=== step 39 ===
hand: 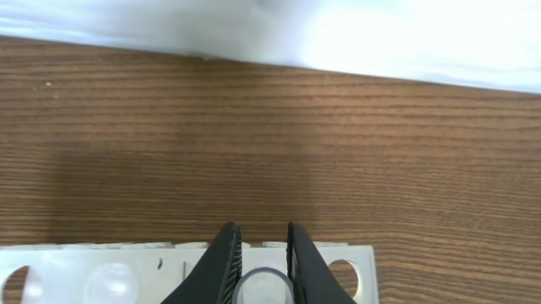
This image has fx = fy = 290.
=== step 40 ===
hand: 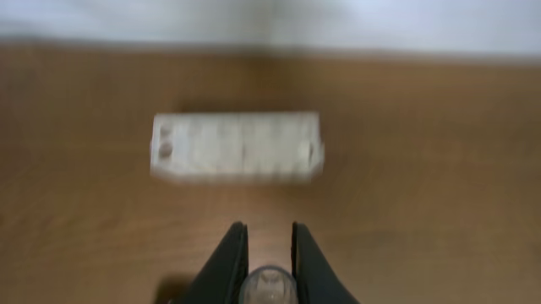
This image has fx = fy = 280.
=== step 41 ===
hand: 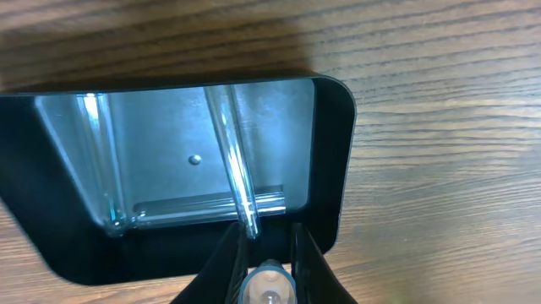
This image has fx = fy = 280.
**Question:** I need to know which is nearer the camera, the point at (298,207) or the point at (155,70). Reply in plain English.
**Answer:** The point at (155,70) is nearer the lens.

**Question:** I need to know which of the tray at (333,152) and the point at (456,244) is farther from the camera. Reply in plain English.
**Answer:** It would be the point at (456,244).

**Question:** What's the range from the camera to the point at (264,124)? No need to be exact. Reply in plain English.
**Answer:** The point at (264,124) sits about 7 inches away.

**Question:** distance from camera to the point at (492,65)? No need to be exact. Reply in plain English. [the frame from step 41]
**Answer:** The camera is 7 inches from the point at (492,65).

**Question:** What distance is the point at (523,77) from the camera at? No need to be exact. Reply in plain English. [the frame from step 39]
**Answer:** Its depth is about 10 inches.

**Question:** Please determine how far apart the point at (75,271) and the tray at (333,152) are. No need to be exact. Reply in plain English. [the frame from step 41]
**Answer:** Somewhere around 7 inches.

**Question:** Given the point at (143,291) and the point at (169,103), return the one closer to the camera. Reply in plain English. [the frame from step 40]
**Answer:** The point at (143,291) is nearer the lens.

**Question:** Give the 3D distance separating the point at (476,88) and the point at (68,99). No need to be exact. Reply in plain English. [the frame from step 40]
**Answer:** It's about 23 inches.

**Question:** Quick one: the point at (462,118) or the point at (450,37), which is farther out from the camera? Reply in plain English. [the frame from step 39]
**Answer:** The point at (462,118) is deeper.

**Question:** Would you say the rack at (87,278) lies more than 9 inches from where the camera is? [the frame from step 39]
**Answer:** Nope.

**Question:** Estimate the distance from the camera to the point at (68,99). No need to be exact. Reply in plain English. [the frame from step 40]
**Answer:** Maybe 15 inches.

